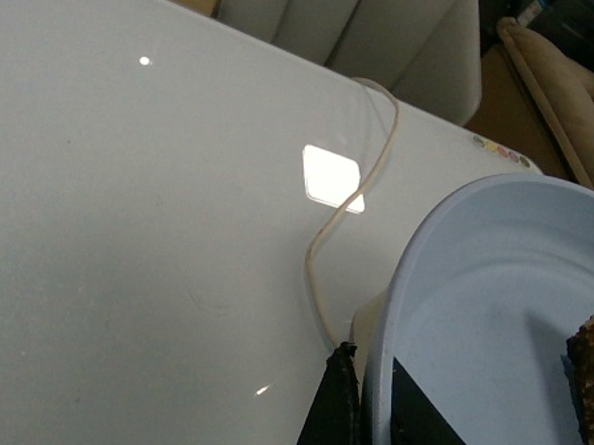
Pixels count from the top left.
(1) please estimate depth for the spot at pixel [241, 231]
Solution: 49.5 centimeters
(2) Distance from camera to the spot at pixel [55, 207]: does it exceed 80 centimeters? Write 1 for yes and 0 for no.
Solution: 0
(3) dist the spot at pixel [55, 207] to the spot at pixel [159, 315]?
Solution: 11.9 centimeters
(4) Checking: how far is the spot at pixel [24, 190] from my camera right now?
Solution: 40.8 centimeters
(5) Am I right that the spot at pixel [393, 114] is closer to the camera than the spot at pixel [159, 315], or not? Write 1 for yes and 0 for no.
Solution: 0
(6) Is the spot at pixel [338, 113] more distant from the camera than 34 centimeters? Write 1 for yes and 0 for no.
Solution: 1
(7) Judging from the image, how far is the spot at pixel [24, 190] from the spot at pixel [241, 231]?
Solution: 18.4 centimeters
